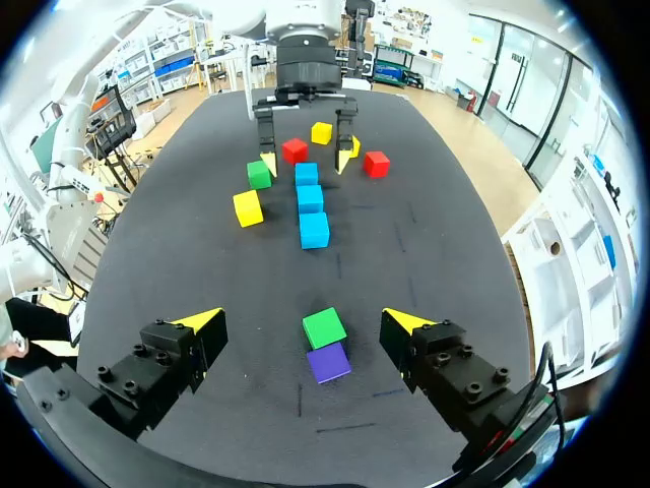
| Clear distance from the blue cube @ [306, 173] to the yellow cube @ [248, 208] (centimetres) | 5.5 |
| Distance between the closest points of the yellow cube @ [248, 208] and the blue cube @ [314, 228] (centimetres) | 4.9 |
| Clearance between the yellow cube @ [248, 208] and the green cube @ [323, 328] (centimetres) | 13.6 |
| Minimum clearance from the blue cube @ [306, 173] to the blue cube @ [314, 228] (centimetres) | 5.9 |
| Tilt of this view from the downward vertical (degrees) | 31 |
